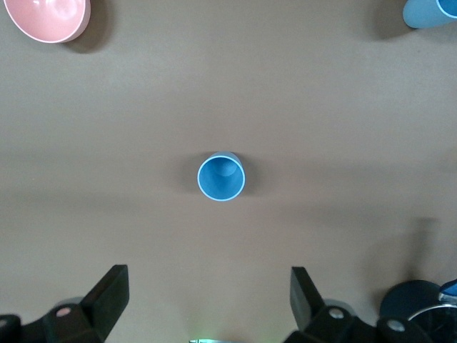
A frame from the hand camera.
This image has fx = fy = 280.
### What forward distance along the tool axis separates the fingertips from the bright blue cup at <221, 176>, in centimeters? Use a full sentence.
Looking down the gripper's axis, the fingertips are behind the bright blue cup at <221, 176> by 40.1 centimetres.

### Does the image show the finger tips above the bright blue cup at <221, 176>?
No.

